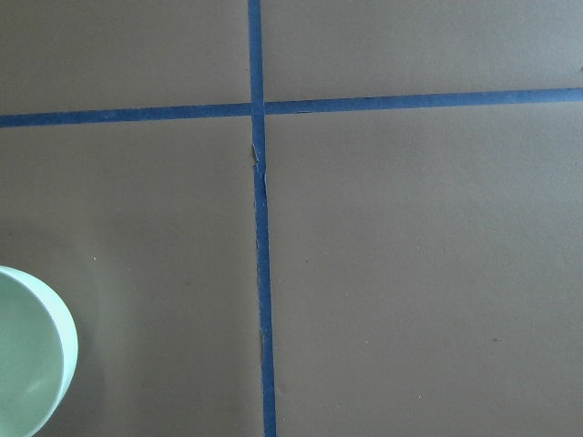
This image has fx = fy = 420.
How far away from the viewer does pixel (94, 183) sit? 343 millimetres.
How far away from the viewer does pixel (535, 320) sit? 339 millimetres.
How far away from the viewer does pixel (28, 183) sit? 344 millimetres.
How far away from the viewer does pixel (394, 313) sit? 342 millimetres.
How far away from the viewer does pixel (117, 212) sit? 343 millimetres.
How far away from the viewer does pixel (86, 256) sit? 345 millimetres.
